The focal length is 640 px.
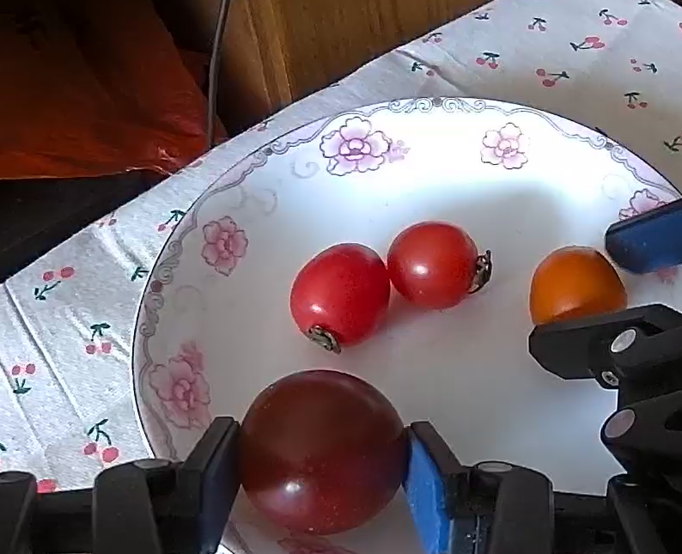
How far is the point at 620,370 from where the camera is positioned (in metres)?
0.127

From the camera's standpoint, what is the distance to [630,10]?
0.303 metres

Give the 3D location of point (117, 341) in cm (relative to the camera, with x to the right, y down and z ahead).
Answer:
(-7.9, 2.3, 21.7)

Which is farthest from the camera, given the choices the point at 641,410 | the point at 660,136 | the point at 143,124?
the point at 143,124

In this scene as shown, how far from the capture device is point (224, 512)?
0.117 m

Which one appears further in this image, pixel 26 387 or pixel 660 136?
pixel 660 136

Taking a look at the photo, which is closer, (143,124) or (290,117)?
(290,117)

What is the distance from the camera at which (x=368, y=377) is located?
196 mm

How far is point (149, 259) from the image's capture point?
0.237 metres

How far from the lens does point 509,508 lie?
3.43 inches

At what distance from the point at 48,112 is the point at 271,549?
0.260 m

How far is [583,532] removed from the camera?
9.1cm

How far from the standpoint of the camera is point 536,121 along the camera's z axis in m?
0.223

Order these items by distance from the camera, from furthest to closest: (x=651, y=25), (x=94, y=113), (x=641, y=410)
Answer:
(x=94, y=113)
(x=651, y=25)
(x=641, y=410)

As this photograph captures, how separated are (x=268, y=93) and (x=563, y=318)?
0.219m

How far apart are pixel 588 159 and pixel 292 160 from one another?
10.8 centimetres

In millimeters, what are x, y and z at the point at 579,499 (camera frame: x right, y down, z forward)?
(42, 39, 103)

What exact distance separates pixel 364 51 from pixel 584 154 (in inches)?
5.57

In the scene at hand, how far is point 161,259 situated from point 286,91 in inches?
5.62

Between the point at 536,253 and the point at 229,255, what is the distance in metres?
0.106

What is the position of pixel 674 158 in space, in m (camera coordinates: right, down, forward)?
(0.143, -0.051, 0.245)

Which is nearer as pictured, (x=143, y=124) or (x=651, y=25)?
(x=651, y=25)

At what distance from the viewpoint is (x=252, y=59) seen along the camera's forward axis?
0.330 metres
